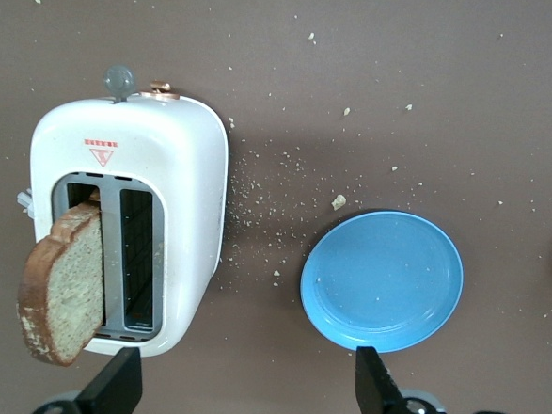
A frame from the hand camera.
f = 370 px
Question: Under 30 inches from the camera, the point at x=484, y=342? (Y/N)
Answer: Y

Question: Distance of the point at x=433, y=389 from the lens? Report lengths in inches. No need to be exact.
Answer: 21 inches

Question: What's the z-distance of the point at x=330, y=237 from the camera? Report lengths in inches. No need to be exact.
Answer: 17 inches

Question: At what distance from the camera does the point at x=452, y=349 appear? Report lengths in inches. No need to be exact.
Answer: 20 inches

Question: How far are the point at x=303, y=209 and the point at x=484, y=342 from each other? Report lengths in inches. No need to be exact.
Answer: 13 inches

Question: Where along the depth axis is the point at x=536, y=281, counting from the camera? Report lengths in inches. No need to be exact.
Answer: 18 inches

